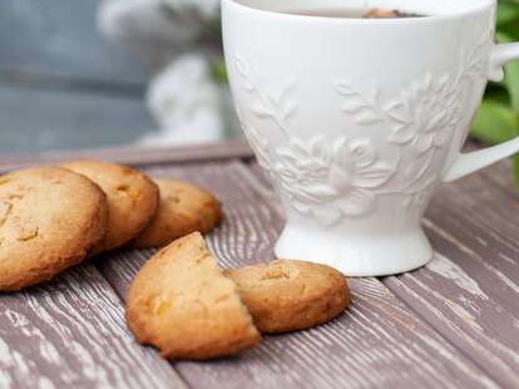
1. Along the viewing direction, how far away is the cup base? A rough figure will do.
about 554 mm
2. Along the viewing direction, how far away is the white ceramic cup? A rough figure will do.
about 519 mm
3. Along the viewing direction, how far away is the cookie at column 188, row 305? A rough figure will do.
about 484 mm
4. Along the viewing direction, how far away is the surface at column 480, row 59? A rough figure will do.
about 539 mm
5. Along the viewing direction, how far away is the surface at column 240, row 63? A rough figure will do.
about 533 mm
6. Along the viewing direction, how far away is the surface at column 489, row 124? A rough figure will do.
about 685 mm
